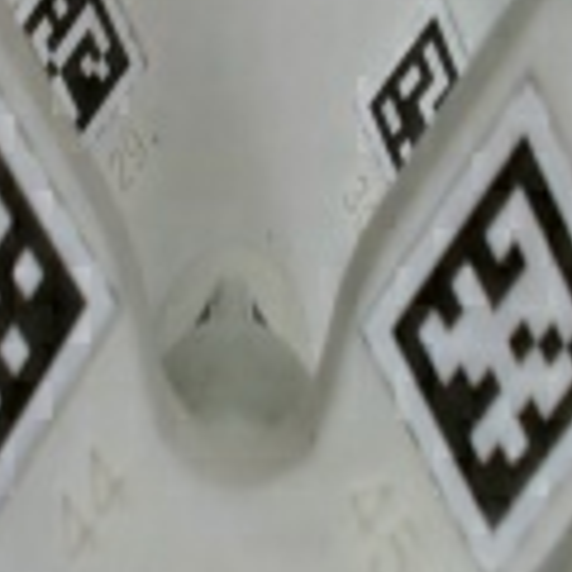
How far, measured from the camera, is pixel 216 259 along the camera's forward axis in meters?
0.193

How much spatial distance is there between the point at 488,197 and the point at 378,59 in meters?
0.106

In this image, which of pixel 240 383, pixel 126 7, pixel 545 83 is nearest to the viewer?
pixel 545 83

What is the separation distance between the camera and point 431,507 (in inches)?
3.64

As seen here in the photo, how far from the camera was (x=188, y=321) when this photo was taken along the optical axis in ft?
0.613

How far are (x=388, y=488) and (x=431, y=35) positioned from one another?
0.370 feet

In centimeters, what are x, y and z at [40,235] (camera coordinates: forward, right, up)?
(8.6, -2.8, 0.3)

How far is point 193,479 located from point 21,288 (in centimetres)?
2.4

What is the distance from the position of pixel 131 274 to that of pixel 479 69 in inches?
1.71

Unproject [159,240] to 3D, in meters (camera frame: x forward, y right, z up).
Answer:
(0.193, -0.033, 0.007)

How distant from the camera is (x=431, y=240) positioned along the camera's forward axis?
8.9 cm

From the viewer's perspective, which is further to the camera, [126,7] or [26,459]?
[126,7]

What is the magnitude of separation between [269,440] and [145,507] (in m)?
0.017

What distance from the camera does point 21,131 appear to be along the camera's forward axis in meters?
0.085

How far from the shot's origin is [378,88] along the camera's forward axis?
0.630ft

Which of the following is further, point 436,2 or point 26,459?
point 436,2

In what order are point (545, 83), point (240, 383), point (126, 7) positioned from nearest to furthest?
point (545, 83), point (240, 383), point (126, 7)

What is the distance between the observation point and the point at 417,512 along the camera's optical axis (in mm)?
92

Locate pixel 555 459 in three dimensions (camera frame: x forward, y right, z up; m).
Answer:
(0.092, 0.033, -0.012)

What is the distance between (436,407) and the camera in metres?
0.091

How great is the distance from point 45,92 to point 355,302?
0.128 ft

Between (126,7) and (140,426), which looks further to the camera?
(126,7)

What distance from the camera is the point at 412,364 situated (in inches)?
3.55
